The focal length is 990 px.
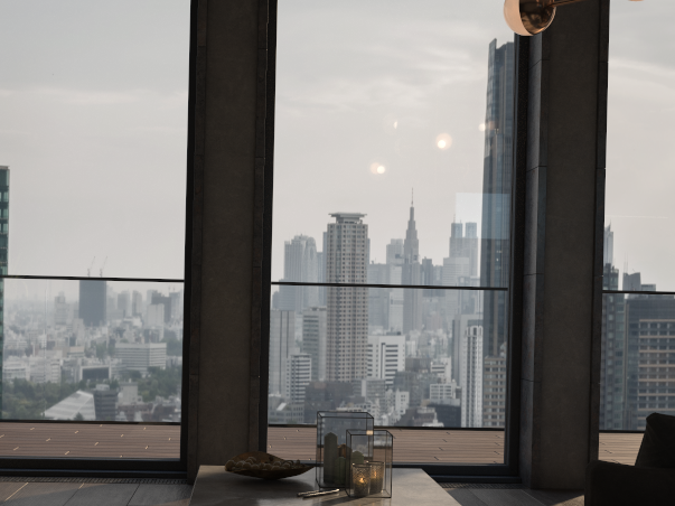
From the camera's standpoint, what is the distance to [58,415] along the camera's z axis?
5571mm

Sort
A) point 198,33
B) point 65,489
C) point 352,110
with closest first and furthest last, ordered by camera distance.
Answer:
1. point 65,489
2. point 198,33
3. point 352,110

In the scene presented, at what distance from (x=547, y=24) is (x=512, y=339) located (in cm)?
246

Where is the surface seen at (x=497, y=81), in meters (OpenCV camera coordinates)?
(0.94, -1.00, 5.92)

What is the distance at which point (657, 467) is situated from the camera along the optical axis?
1971 mm

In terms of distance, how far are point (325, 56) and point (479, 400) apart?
220 cm

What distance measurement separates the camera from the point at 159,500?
15.9 ft

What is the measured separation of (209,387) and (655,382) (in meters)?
2.63

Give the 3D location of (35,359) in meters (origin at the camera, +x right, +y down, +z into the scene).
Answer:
(-1.73, 0.61, 5.58)

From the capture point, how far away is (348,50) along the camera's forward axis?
584cm

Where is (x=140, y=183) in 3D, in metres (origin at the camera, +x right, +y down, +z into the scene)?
(-1.14, -0.40, 5.69)

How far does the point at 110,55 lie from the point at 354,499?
3.36 m

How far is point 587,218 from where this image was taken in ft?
18.5

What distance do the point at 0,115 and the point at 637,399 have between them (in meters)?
4.06

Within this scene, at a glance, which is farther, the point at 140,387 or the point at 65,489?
the point at 140,387

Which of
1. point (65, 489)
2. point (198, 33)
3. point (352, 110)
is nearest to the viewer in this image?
point (65, 489)

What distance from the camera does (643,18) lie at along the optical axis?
19.8 feet

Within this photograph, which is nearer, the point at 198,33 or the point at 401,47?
the point at 198,33

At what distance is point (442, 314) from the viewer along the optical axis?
5808 mm

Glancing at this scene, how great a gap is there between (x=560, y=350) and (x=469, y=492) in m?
0.95

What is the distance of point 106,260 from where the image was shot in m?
5.65

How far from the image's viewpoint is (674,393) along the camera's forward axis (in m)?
5.91
